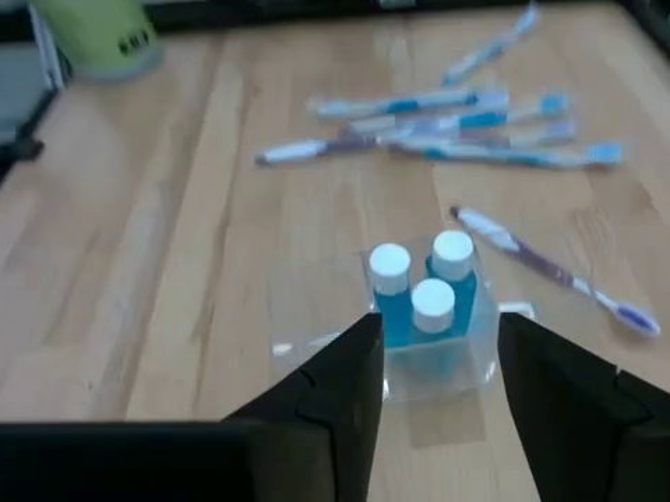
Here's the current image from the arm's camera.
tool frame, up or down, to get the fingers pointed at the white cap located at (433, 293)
Down.
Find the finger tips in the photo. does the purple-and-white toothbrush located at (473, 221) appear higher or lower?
Higher.
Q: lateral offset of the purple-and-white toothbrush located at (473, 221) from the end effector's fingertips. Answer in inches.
2.1 in to the right.
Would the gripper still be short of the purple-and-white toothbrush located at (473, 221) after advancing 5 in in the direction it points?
Yes.
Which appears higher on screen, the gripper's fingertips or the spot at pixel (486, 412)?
The gripper's fingertips.
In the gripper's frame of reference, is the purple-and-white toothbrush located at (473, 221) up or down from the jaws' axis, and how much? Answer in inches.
2.1 in down.
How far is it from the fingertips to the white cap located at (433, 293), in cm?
Roughly 12.8 cm.
